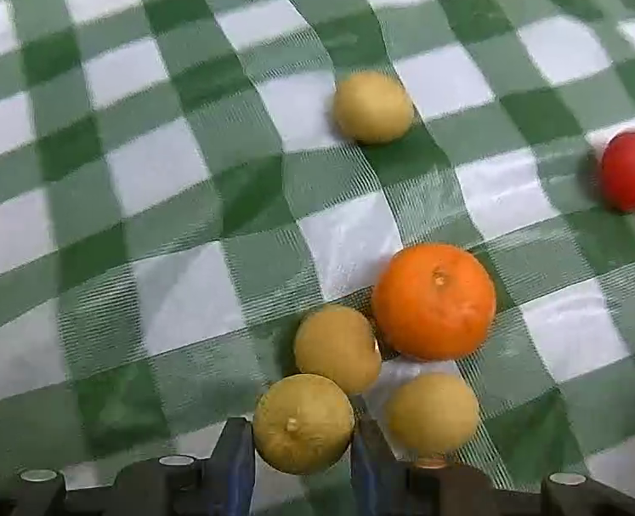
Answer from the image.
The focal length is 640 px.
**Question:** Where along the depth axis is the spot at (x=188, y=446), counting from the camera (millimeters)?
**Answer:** 185 mm.

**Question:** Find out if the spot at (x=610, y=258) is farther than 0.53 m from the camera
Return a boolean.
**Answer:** False

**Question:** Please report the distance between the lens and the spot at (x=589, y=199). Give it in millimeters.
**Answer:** 222 mm.

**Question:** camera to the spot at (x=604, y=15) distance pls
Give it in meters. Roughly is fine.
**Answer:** 0.27 m.

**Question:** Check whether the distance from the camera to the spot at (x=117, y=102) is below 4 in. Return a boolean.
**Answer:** False

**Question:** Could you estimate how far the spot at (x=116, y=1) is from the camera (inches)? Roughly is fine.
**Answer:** 10 in.

